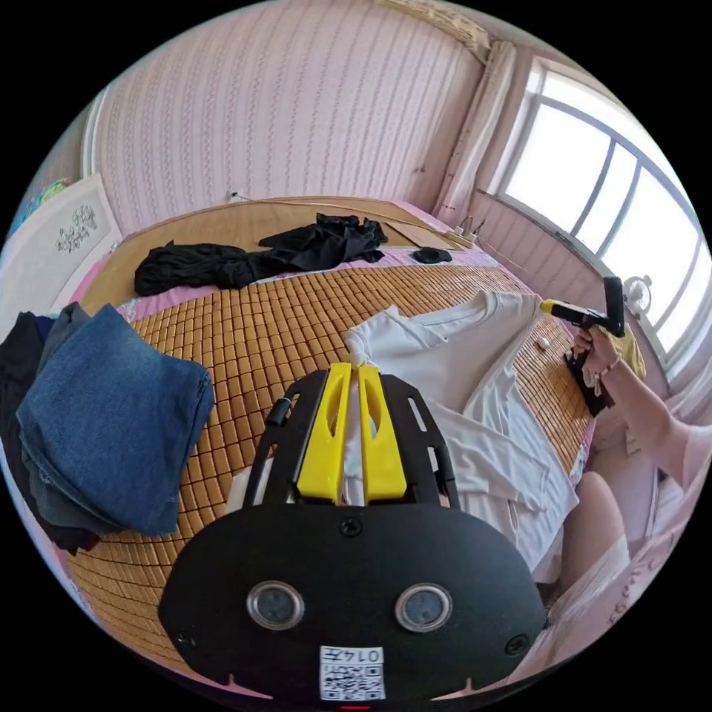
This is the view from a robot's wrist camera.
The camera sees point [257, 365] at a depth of 408mm.
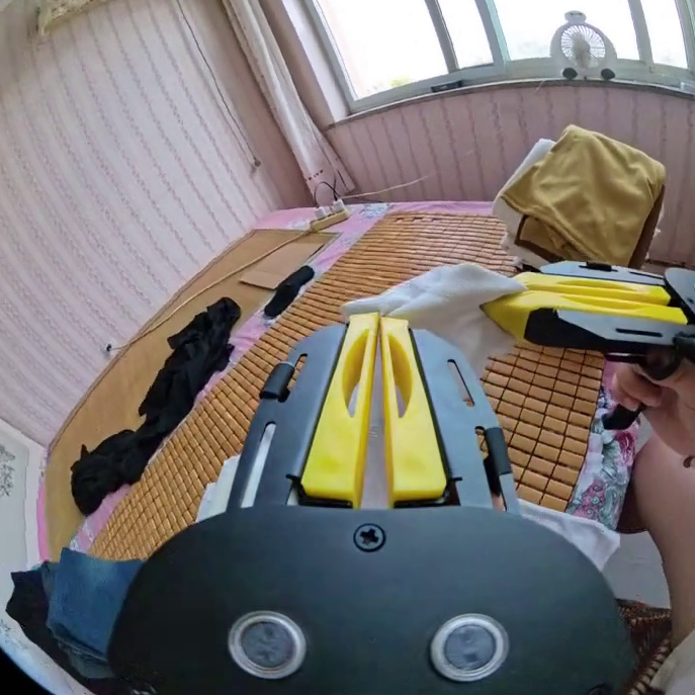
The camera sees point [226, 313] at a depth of 1154mm.
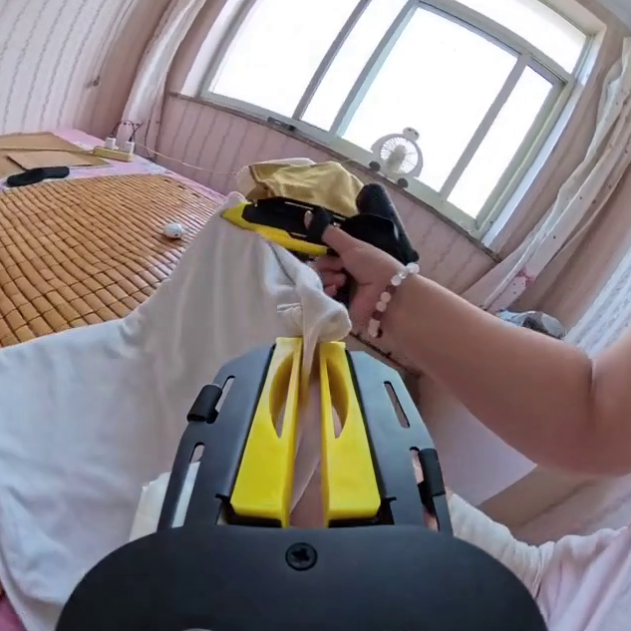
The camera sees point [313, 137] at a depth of 1627mm.
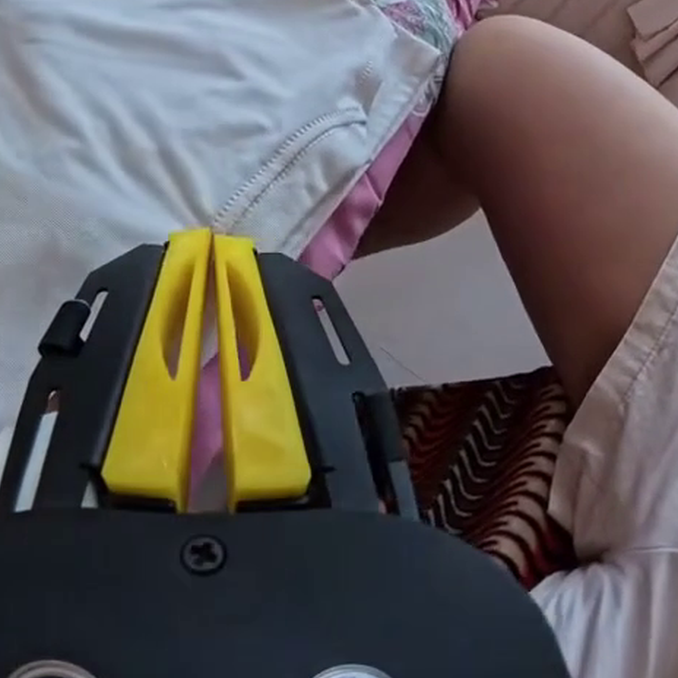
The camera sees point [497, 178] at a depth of 354mm.
